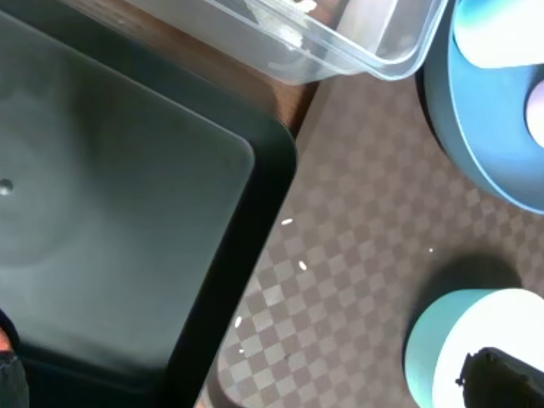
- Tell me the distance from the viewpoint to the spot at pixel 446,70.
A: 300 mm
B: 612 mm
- A
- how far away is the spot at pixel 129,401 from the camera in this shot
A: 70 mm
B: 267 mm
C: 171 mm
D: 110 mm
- B
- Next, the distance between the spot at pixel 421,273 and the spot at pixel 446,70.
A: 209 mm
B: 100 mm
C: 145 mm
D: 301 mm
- C
